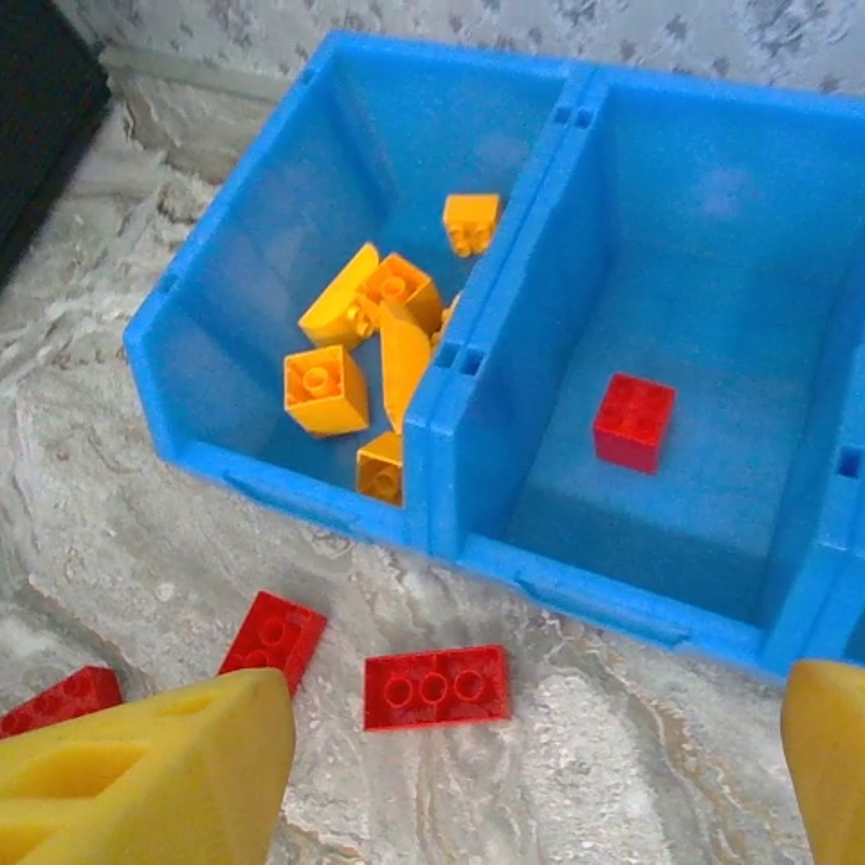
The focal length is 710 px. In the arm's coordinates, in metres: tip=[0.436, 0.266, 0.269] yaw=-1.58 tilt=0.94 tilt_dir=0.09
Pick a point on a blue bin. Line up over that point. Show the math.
Blue bin: pixel (564, 136)
Where the gripper would land: (615, 776)
Error right in the picture ≈ 0.001 m
Error up in the picture ≈ 0.260 m
Picture right, in the arm's axes = (cos(yaw), sin(yaw)) = (cos(-1.58), sin(-1.58)) = (-0.009, -1.000)
Picture up, in the arm's axes = (-sin(yaw), cos(yaw)) = (1.000, -0.009)
Move = error right * picture right + error up * picture up = 0.001 * (-0.009, -1.000) + 0.260 * (1.000, -0.009) = (0.260, -0.003) m
New position = tip + move = (0.436, 0.266) + (0.260, -0.003) = (0.696, 0.263) m
Length of the move = sqrt(0.260^2 + (-0.003)^2) = 0.260 m
Lined up to begin with (within 0.02 m)? 0.260 >= 0.02, so no
